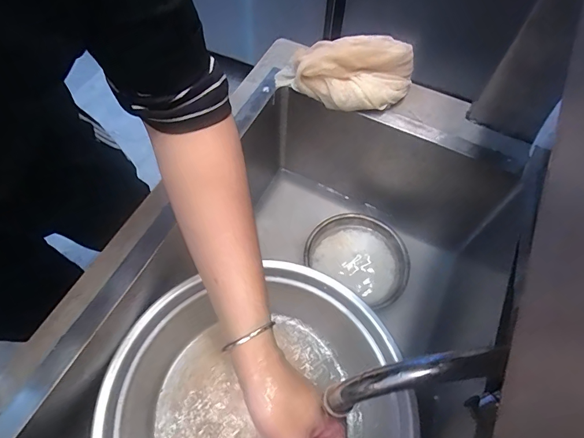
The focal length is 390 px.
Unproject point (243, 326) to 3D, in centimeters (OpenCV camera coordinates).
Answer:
(-4.2, 9.4, 34.0)

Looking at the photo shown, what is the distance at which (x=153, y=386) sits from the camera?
659 millimetres

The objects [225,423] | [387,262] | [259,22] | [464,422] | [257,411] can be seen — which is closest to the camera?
[257,411]

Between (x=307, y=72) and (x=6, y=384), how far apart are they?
0.582 metres

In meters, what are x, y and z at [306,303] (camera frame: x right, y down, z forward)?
(0.028, 0.167, 0.763)

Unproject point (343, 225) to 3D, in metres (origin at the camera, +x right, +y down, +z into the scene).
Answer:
(0.110, 0.014, 0.824)

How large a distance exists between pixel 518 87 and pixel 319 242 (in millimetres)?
441

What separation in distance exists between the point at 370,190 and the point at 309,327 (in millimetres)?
335

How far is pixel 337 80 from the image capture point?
63.6 cm

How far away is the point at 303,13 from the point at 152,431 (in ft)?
4.438

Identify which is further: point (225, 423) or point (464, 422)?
point (225, 423)

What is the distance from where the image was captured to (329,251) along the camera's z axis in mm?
814

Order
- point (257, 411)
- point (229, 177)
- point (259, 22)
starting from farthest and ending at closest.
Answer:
point (259, 22) → point (229, 177) → point (257, 411)

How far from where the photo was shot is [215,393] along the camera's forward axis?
26.12 inches

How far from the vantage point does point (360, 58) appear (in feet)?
2.045

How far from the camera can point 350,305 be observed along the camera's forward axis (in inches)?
24.19

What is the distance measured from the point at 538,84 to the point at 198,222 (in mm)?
492

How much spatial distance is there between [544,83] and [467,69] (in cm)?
94.2

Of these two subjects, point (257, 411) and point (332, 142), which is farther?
point (332, 142)

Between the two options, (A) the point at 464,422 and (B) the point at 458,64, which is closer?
(A) the point at 464,422

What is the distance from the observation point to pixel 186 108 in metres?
0.355

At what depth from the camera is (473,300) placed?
29.51 inches

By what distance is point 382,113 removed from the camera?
2.148 ft
